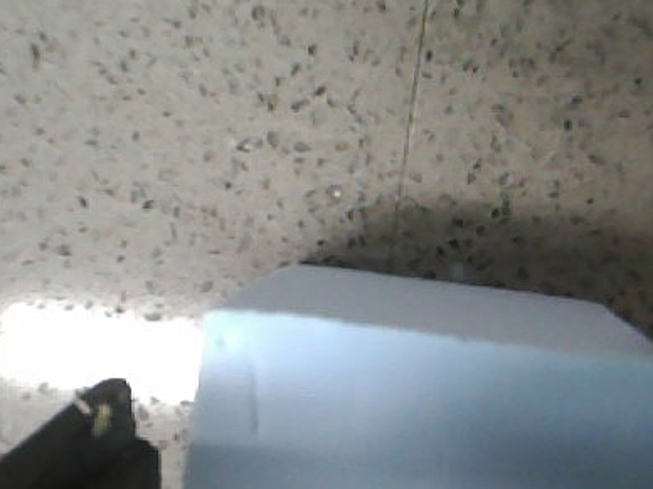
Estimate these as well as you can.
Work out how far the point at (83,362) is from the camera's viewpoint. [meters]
0.168 meters.
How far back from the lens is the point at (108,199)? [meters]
0.166 meters.
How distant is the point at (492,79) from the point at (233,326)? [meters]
Straight line: 0.079 meters.
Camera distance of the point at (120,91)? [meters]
About 0.165 meters.
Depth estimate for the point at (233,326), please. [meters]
The camera is 0.103 meters from the point at (233,326).
